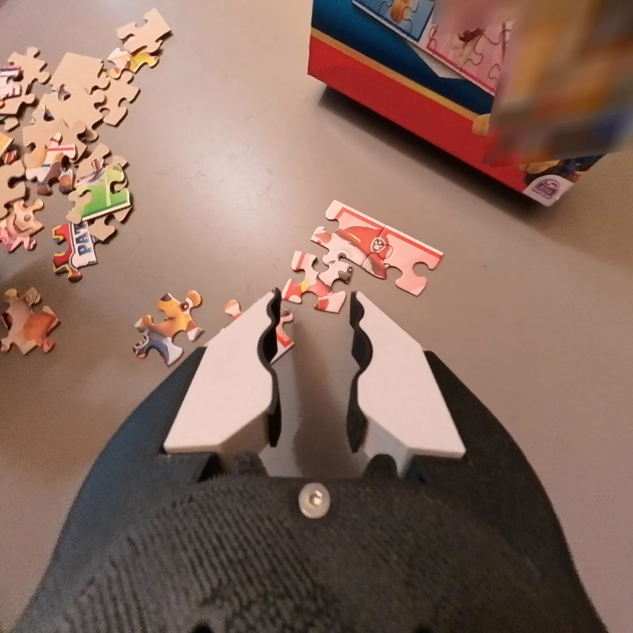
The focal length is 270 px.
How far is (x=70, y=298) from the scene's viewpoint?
0.189 m

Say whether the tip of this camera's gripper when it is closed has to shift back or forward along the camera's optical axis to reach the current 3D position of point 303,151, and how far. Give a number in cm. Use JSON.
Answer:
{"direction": "forward", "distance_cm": 4.0}

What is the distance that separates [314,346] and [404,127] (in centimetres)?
15.1

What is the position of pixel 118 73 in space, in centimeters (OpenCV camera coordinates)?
(-16.6, -20.5, 22.3)

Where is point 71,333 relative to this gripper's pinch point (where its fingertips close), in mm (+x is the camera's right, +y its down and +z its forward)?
(-170, 26, 31)

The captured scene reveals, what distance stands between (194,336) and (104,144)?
180mm

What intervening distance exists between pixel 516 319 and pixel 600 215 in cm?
8.5

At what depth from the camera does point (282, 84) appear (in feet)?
0.673

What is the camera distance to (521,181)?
0.492ft

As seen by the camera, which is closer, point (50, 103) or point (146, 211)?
point (146, 211)

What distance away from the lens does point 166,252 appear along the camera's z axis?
18.9 cm

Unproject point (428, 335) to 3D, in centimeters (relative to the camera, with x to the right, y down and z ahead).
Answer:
(6.7, 1.1, 16.0)

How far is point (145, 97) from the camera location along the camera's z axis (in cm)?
21.7

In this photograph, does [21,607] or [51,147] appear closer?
[21,607]

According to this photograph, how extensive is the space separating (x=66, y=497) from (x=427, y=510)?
221mm

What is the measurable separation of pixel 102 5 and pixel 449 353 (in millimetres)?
417

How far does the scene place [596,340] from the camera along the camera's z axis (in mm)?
149

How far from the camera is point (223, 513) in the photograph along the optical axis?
4.8 centimetres

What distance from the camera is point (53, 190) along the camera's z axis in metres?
0.209

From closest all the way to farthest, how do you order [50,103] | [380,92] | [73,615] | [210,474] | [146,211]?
[73,615], [210,474], [380,92], [146,211], [50,103]

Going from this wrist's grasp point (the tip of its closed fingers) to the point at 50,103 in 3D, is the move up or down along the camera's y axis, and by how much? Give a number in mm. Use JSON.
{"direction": "up", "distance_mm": 160}

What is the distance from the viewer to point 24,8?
9.87 inches

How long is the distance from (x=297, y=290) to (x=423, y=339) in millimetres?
83

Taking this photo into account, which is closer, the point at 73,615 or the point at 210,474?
the point at 73,615

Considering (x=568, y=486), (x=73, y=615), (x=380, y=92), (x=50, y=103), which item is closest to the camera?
(x=73, y=615)

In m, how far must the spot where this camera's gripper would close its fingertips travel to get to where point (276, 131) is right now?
0.135

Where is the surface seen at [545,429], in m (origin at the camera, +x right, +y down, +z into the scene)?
(0.124, 0.061, 0.144)
